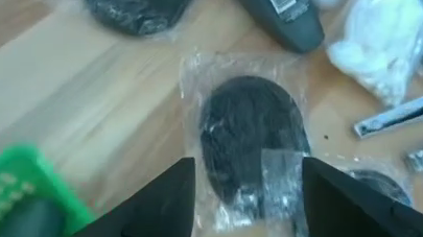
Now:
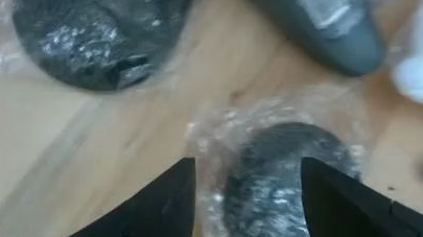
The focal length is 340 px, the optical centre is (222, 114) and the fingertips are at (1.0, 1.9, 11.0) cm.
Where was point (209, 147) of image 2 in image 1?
[194, 83]
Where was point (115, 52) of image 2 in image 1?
[140, 10]
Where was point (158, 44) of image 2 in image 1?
[169, 10]
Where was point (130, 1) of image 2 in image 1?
out of view
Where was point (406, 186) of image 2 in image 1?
[337, 137]
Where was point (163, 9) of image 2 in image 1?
out of view
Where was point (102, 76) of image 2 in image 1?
[130, 24]
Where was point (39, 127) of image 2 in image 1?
[83, 51]
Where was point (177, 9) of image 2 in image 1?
out of view
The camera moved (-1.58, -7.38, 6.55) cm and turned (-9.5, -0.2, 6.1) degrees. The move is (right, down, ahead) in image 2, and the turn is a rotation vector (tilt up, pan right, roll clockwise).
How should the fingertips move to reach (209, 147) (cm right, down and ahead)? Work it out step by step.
In image 1: (194, 83)
Lens distortion: small
Without the rotation = (194, 83) rotated by (9.5, 0.2, -6.1) degrees = (188, 28)
Disparity in y = 28 - 147 = -119 px
Pixels from centre = 28 - 114 = -86 px
Depth = (focal length × move down - pixels from centre × move ahead) / disparity = (340 × (-7.38) - (-86) × 6.55) / (-119) = (-2509.2 - (-563.3)) / (-119) = -1945.9 / (-119) = 16.4 cm
Right of the camera = (x - centre x) × depth / focal length = (209 - 222) × 16.4 / 340 = -0.6 cm
Down from the camera = (y - centre y) × depth / focal length = (147 - 114) × 16.4 / 340 = 1.6 cm
Offset = (right, down, depth) - fingertips = (-0.6, 1.6, 16.4) - (1.0, 1.9, 11.0) = (-1.6, -0.3, 5.4) cm
Between the fingers? no
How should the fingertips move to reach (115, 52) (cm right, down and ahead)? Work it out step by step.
In image 1: (140, 10)
Lens distortion: small
Without the rotation = (140, 10) rotated by (9.5, 0.2, -6.1) degrees = (121, -45)
Disparity in y = -45 - 52 = -97 px
Pixels from centre = -45 - 114 = -159 px
Depth = (focal length × move down - pixels from centre × move ahead) / disparity = (340 × (-7.38) - (-159) × 6.55) / (-97) = (-2509.2 - (-1041.45)) / (-97) = -1467.75 / (-97) = 15.1 cm
Right of the camera = (x - centre x) × depth / focal length = (115 - 222) × 15.1 / 340 = -4.8 cm
Down from the camera = (y - centre y) × depth / focal length = (52 - 114) × 15.1 / 340 = -2.8 cm
Offset = (right, down, depth) - fingertips = (-4.8, -2.8, 15.1) - (1.0, 1.9, 11.0) = (-5.8, -4.7, 4.1) cm
Between the fingers? no
